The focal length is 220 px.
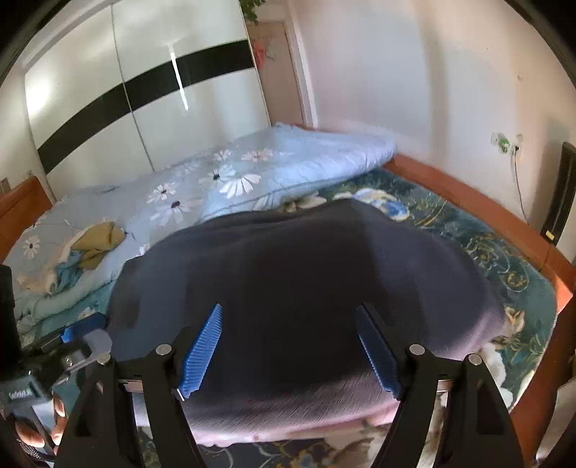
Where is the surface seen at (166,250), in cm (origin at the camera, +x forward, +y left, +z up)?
(20.3, 12.3, -0.3)

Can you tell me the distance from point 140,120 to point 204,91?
0.542 m

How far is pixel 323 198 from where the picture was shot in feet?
1.837

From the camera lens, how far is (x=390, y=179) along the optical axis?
57.2 cm

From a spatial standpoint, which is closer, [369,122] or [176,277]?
[176,277]

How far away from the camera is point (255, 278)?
0.510 feet

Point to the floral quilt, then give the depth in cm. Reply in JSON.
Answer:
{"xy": [273, 169], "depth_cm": 59.5}

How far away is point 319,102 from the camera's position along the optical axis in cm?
260.7

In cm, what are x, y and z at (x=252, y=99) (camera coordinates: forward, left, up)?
(146.1, 26.8, 117.3)

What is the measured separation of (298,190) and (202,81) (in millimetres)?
1449

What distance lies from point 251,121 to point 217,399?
6.085 feet

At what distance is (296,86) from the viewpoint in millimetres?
2699

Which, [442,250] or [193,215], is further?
[193,215]

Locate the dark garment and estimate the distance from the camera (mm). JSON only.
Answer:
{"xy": [306, 281], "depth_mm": 147}

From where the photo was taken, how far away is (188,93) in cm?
124.5

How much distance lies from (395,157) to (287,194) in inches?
17.33

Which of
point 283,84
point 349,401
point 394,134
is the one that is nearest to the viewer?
point 349,401

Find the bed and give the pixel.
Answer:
(478, 234)

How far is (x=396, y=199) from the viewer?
489 millimetres

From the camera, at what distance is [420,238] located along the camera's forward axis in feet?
0.541
